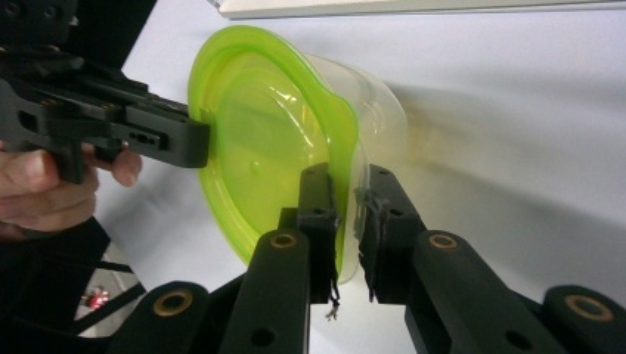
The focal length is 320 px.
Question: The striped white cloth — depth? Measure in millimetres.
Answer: I'd need a view that shows the striped white cloth, and this one doesn't.

Question: Tell me the depth offset from pixel (208, 67) to pixel (174, 171). Measure in millimetres.
Answer: It's 148 mm farther away.

Question: is the lid further away than 310 mm from cam
(Y/N)
Answer: N.

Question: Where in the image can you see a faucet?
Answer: I can't spot any faucet.

